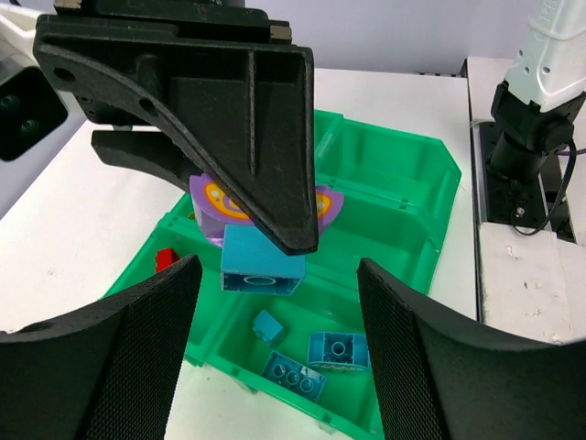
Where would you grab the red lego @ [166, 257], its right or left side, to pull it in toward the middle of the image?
right

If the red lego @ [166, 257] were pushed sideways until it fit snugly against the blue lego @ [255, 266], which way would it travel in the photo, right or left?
right

